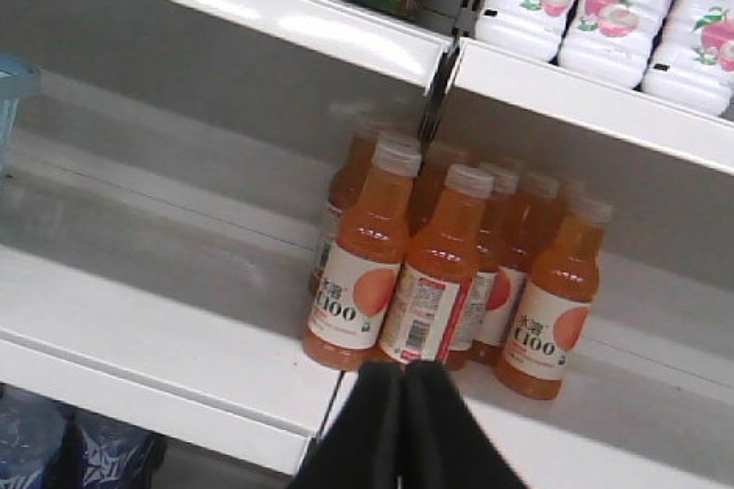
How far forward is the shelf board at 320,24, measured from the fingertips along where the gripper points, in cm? About 38.9 cm.
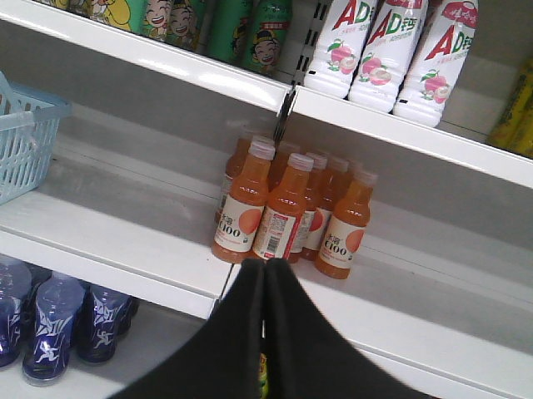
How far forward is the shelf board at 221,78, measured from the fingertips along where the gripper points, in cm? About 38.9 cm.
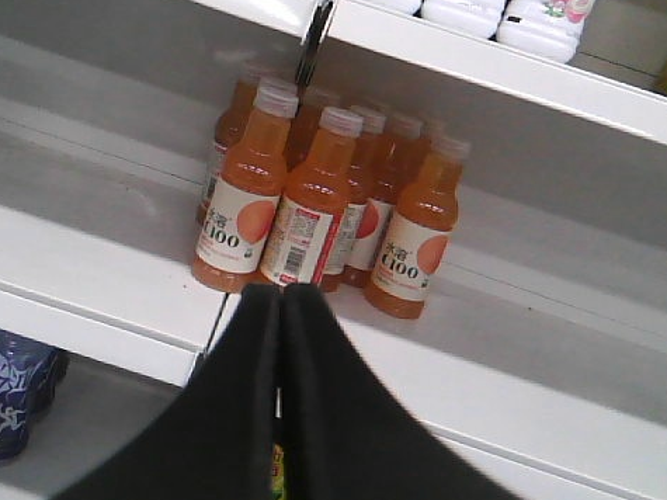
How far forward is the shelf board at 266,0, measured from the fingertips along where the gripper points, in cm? About 38.5 cm.
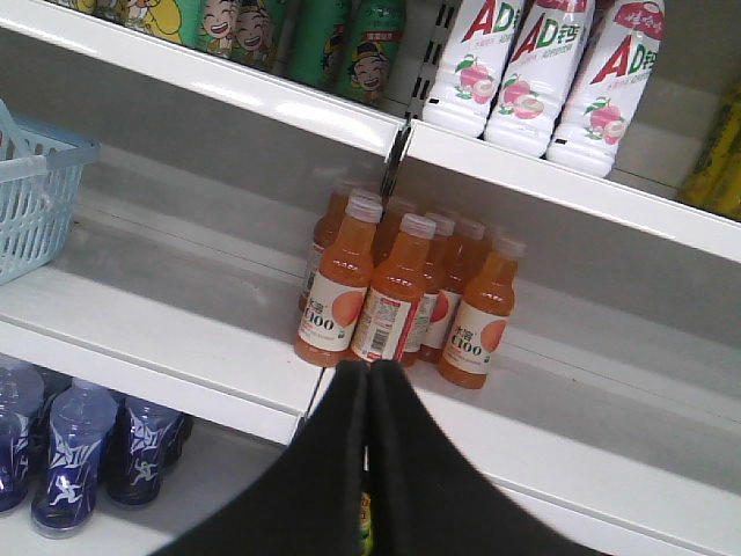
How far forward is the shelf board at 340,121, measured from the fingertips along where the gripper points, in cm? About 38.6 cm.
